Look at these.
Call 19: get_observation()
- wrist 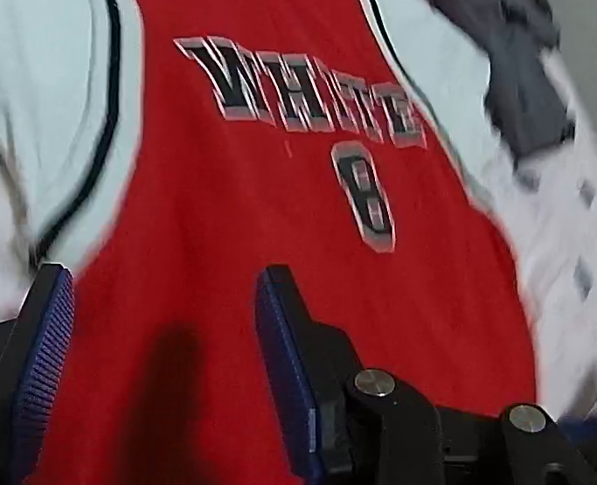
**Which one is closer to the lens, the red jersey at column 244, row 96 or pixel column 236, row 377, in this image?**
pixel column 236, row 377

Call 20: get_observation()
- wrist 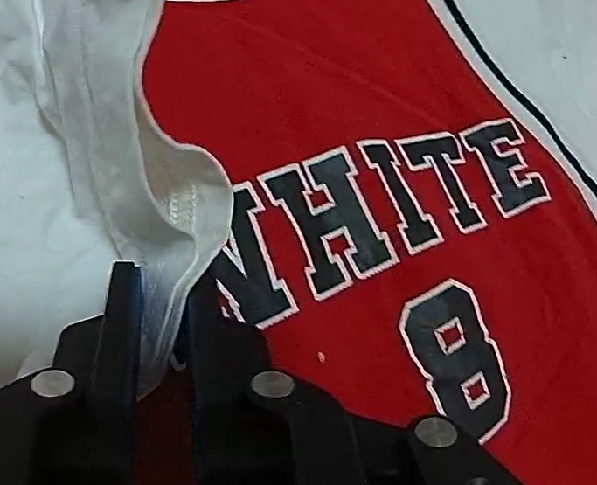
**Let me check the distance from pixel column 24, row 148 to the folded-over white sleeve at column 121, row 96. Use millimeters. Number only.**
31

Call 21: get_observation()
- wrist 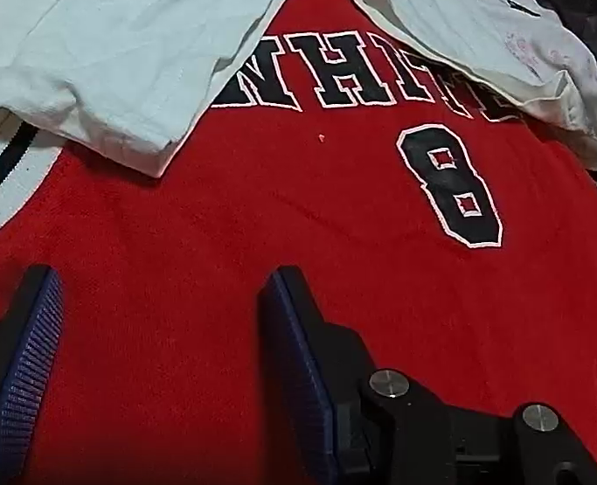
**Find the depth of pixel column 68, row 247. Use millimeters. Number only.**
113

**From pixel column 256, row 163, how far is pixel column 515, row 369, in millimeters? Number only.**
96

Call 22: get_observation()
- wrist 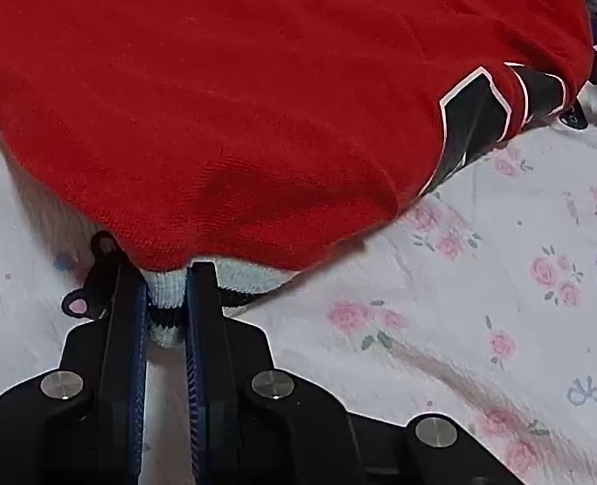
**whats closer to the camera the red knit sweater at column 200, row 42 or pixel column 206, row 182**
pixel column 206, row 182

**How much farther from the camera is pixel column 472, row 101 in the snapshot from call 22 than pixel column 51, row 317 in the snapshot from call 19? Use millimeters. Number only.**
88

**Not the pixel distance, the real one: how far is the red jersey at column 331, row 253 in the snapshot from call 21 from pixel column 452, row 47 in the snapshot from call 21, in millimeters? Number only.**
148

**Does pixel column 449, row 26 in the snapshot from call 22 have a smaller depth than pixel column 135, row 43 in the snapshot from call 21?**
no

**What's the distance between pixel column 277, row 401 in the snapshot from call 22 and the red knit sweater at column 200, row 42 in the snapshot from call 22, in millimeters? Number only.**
126

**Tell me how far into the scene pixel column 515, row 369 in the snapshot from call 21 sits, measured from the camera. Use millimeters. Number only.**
145

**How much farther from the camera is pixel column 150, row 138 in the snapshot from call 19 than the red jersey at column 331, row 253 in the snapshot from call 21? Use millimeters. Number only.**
40

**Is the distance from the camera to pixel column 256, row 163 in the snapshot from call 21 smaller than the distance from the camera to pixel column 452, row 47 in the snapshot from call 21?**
yes

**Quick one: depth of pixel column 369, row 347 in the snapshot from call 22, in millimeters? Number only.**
144

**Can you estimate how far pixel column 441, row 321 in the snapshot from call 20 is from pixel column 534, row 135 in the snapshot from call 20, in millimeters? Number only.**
95

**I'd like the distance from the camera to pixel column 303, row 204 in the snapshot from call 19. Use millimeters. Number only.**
219

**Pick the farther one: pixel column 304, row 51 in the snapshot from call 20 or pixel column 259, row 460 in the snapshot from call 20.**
pixel column 304, row 51 in the snapshot from call 20

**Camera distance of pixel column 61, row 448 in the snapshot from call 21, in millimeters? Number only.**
90

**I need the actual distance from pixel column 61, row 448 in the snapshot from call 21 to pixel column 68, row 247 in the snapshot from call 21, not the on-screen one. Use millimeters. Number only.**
46

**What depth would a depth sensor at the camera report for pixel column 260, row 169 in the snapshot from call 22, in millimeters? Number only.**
122

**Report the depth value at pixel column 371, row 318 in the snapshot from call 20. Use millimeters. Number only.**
150

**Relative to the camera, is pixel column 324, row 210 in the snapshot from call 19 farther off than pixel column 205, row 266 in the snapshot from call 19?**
yes

